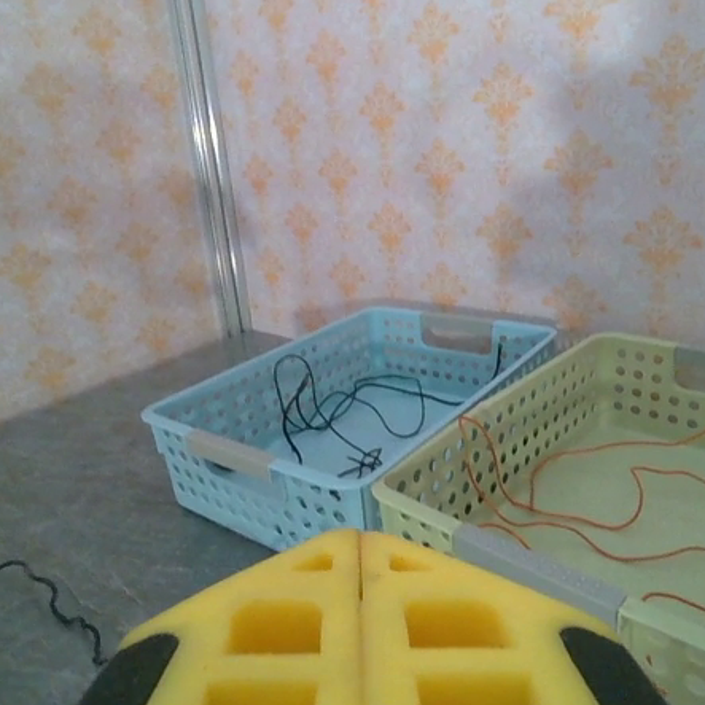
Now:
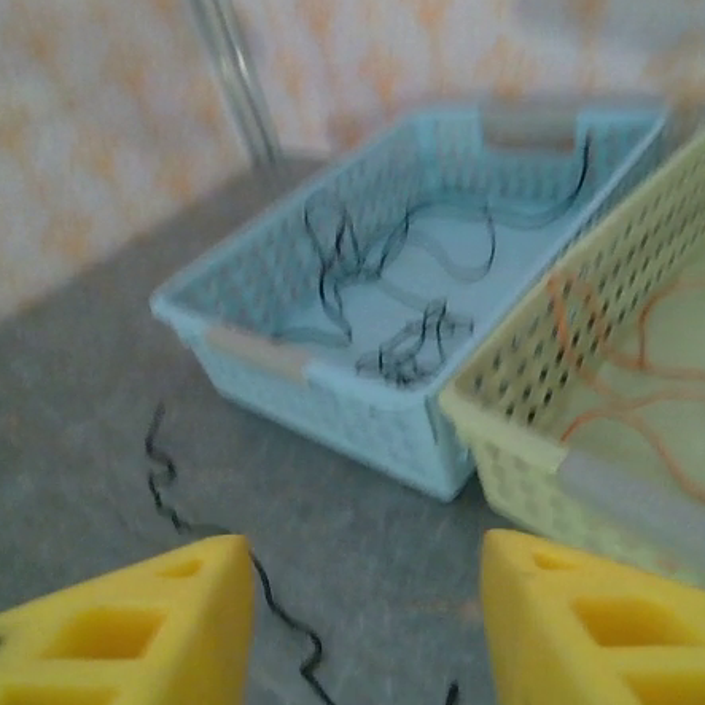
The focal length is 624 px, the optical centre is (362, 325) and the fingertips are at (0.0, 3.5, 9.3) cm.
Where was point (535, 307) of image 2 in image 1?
[449, 441]
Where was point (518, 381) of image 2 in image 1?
[433, 497]
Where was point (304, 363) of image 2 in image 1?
[270, 461]
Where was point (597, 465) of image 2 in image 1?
[482, 534]
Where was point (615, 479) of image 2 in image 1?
[491, 536]
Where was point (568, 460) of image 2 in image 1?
[462, 527]
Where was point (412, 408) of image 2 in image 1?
[351, 490]
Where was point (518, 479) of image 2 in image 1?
[421, 536]
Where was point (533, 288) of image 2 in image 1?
[448, 427]
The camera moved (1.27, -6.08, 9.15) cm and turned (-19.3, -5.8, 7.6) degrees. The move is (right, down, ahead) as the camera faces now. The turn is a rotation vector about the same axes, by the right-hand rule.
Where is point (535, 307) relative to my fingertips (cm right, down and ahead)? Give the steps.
Same point in image 1: (449, 441)
Lens distortion: small
With the camera's turn undone = (449, 441) rotated by (19.3, 5.8, -7.6) degrees = (515, 212)
Shift in y = 212 - 307 = -95 px
Pixels from centre = 212 - 325 = -113 px
Depth = (focal length * move down - pixels from centre * move ahead) / shift = (624 * (-6.08) - (-113) * 9.15) / (-95) = (-3793.92 - (-1033.95)) / (-95) = -2759.97 / (-95) = 29.1 cm
Right of the camera = (x - centre x) * depth / focal length = (535 - 362) * 29.1 / 624 = 8.1 cm
Down from the camera = (y - centre y) * depth / focal length = (307 - 325) * 29.1 / 624 = -0.8 cm
Offset = (right, down, depth) - fingertips = (8.1, -0.8, 29.1) - (0.0, 3.5, 9.3) = (8.1, -4.3, 19.8) cm
Would closing now pinch that exact spot? no
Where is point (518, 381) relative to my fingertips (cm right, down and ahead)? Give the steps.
Same point in image 1: (433, 497)
Lens distortion: small
With the camera's turn undone = (433, 497) rotated by (19.3, 5.8, -7.6) degrees = (503, 269)
Shift in y = 269 - 381 = -112 px
Pixels from centre = 269 - 325 = -56 px
Depth = (focal length * move down - pixels from centre * move ahead) / shift = (624 * (-6.08) - (-56) * 9.15) / (-112) = (-3793.92 - (-512.4)) / (-112) = -3281.52 / (-112) = 29.3 cm
Right of the camera = (x - centre x) * depth / focal length = (518 - 362) * 29.3 / 624 = 7.3 cm
Down from the camera = (y - centre y) * depth / focal length = (381 - 325) * 29.3 / 624 = 2.6 cm
Offset = (right, down, depth) - fingertips = (7.3, 2.6, 29.3) - (0.0, 3.5, 9.3) = (7.3, -0.9, 20.0) cm
Would closing now pinch that exact spot? no
